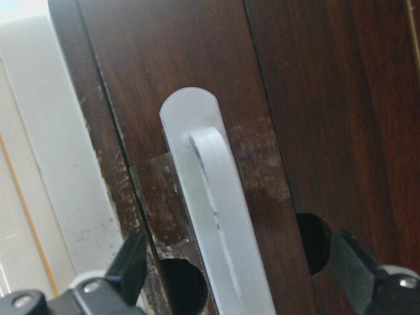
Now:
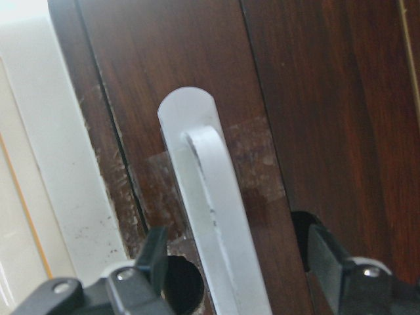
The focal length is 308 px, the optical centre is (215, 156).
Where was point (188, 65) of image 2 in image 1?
[190, 65]
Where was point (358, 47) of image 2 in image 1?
[364, 46]
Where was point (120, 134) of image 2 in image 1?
[122, 136]
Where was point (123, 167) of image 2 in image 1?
[124, 168]
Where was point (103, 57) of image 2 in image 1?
[104, 57]
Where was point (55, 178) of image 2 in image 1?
[56, 180]
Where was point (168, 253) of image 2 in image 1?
[170, 256]
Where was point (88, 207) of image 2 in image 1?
[89, 210]
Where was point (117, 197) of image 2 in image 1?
[118, 199]
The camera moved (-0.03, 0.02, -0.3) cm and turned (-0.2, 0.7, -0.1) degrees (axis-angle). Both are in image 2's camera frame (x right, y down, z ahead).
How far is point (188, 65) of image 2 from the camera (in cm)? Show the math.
Match in image 1: (190, 65)
Lens distortion: small
Corrected for the turn = (190, 65) rotated by (0.2, -0.7, 0.1) degrees = (186, 64)
Disparity in x = 186 - 188 = -2 px, too small to triangulate
Estimated depth ≈ 15.8 cm
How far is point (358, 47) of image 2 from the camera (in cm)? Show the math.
Match in image 1: (364, 46)
Lens distortion: small
Corrected for the turn = (364, 46) rotated by (0.2, -0.7, 0.1) degrees = (360, 46)
Disparity in x = 360 - 358 = 2 px, too small to triangulate
Estimated depth ≈ 17.9 cm
